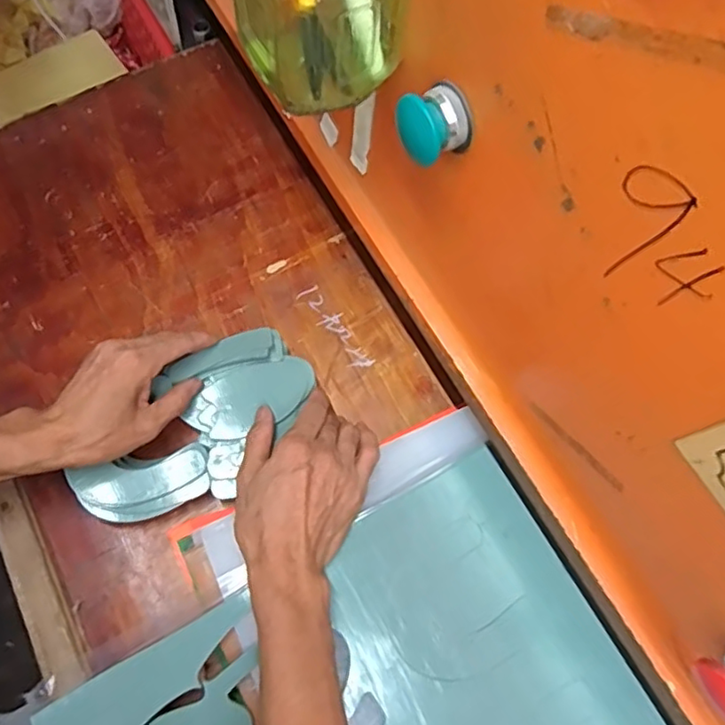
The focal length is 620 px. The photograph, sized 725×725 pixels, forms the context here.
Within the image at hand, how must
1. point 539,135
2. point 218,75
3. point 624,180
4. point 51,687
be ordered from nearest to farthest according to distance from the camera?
1. point 624,180
2. point 539,135
3. point 51,687
4. point 218,75

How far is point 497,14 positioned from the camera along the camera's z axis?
0.893 feet

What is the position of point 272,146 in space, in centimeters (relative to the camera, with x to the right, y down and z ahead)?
(-9.7, -23.1, 64.2)

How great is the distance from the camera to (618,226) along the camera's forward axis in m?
0.272

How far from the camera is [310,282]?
0.598 meters

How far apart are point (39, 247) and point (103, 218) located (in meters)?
0.069

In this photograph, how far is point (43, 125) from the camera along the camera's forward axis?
0.628 m

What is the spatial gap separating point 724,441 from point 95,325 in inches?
19.23

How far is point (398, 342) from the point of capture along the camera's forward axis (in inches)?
23.19

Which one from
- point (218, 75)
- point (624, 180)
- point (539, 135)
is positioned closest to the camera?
point (624, 180)

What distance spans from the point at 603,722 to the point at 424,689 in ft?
0.413

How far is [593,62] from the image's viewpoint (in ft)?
0.792

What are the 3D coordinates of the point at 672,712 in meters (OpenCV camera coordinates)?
(0.187, 0.214, 0.414)

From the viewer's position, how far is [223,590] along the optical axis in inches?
18.09

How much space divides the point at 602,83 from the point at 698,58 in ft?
0.135

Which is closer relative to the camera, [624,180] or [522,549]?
[624,180]

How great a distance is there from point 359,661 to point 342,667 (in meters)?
0.013

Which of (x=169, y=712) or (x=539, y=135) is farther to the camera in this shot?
(x=169, y=712)

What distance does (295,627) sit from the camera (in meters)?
0.387

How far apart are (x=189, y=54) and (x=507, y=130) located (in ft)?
1.720

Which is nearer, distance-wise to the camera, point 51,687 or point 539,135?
point 539,135

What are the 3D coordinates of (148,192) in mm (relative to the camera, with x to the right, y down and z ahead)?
(-223, -177, 611)

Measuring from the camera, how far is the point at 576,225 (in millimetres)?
296
